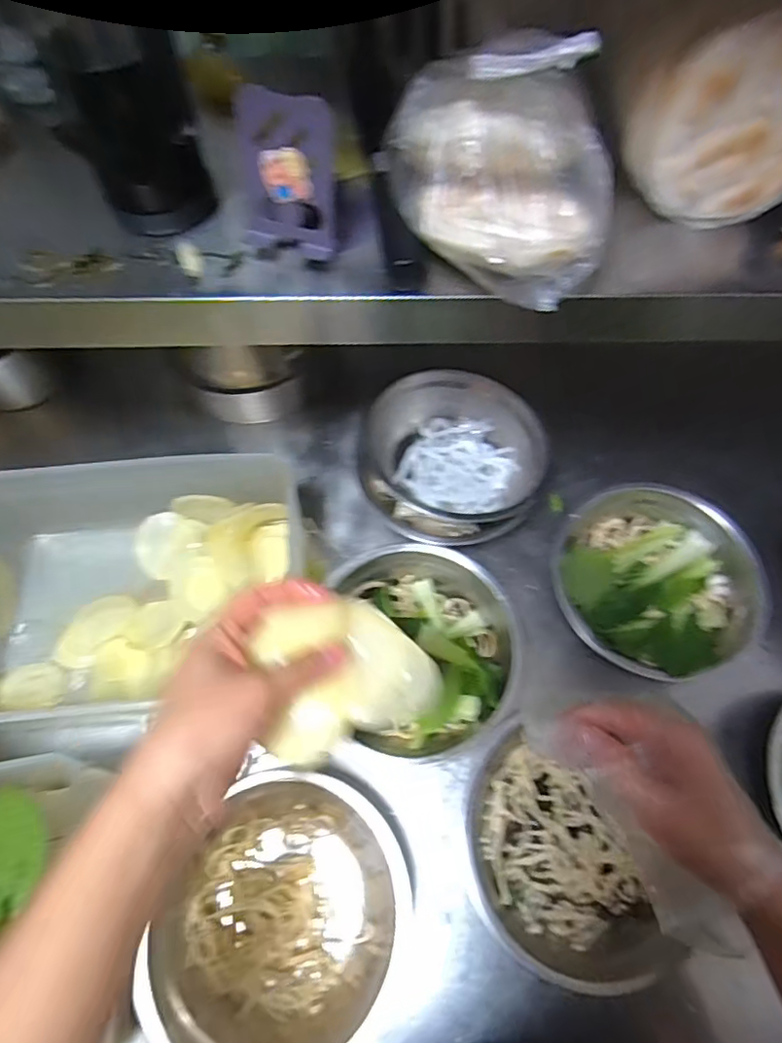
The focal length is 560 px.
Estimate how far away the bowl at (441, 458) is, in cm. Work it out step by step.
Opposite edges: (357, 458), (549, 458)
Actual size ≈ 20.4 cm
Size in pixels = 549 - 357 = 192 px
Depth = focal length × actual size / size in pixels = 560 × 20.4 / 192 = 59.5 cm
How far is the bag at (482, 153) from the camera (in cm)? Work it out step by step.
Opposite edges: (526, 30), (525, 309)
Actual size ≈ 16.7 cm
Size in pixels = √((526 - 525)² + (309 - 30)²) = 279 px
Depth = focal length × actual size / size in pixels = 560 × 16.7 / 279 = 33.5 cm
